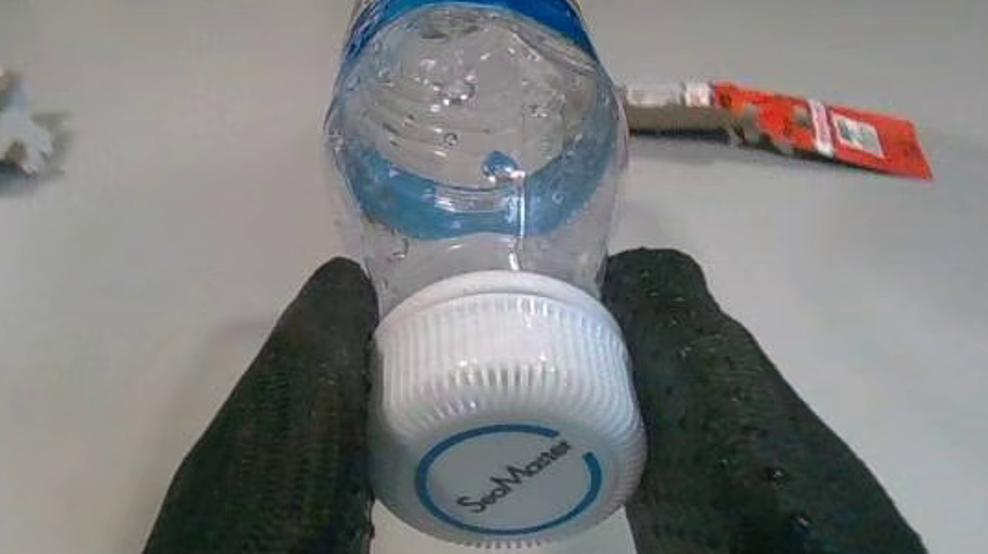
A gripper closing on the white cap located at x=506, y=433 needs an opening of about 26 millimeters.
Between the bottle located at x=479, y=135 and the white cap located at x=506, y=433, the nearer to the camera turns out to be the white cap.
